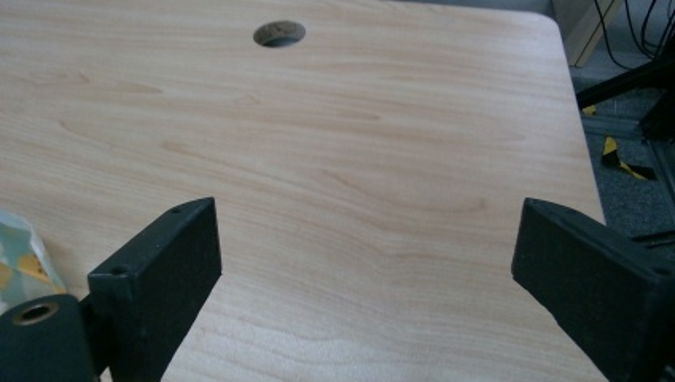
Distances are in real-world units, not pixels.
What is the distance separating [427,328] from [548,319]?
0.186 ft

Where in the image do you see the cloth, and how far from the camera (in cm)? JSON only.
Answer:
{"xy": [21, 245], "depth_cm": 17.9}

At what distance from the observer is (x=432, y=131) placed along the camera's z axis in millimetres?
236

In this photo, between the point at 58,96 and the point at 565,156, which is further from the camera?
the point at 58,96

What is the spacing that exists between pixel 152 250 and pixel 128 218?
0.523 feet

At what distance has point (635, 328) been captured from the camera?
0.200 ft

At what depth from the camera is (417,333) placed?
158mm

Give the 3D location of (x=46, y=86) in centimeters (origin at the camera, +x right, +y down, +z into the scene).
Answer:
(-24.3, -8.7, 28.8)

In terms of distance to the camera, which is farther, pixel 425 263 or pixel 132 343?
pixel 425 263

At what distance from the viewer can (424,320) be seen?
16.1 centimetres

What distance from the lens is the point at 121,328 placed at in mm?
62

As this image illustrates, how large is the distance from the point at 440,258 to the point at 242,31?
0.922 feet

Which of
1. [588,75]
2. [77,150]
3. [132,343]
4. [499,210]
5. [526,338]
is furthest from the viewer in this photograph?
[588,75]

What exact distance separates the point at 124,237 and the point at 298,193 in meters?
0.101

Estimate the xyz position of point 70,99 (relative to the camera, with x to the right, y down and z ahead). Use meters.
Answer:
(-0.213, -0.073, 0.275)

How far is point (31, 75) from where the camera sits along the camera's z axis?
0.979 feet

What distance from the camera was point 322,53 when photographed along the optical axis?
0.300m

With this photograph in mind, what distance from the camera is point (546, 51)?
0.948 feet
